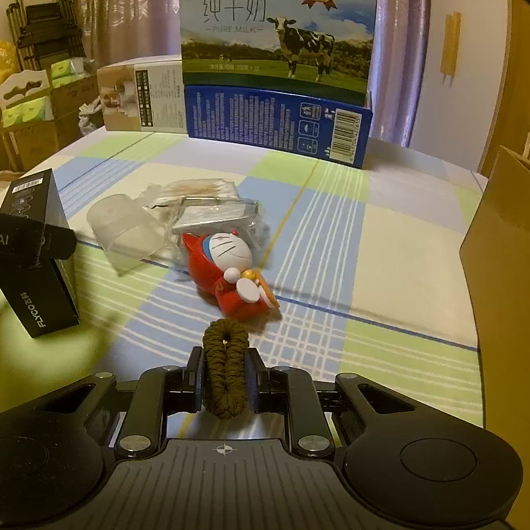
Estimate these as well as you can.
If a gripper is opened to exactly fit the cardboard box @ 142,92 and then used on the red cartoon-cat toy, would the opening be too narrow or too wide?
too wide
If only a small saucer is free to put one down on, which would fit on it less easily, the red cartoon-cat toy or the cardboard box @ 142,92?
the cardboard box
